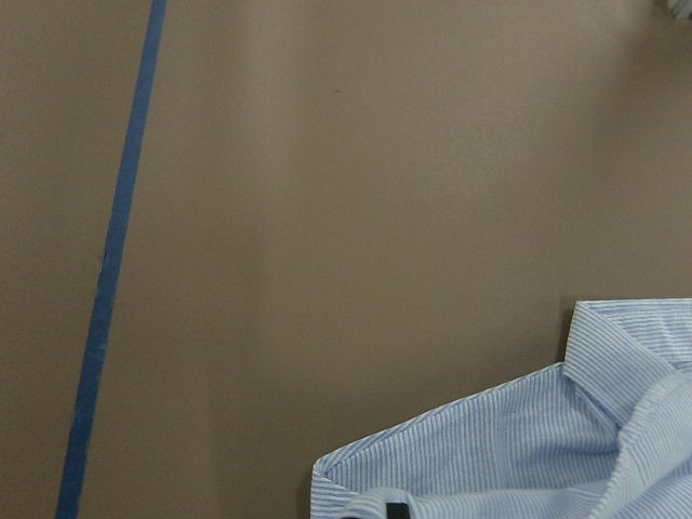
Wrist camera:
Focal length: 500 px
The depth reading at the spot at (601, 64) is 352 mm.
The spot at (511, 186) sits 310 mm from the camera.
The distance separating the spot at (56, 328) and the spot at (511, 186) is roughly 267 mm.
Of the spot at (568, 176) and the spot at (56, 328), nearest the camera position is the spot at (56, 328).
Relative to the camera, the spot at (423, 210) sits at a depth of 299 mm.
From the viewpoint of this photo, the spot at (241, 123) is 308 mm away.
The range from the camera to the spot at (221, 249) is 276 mm.
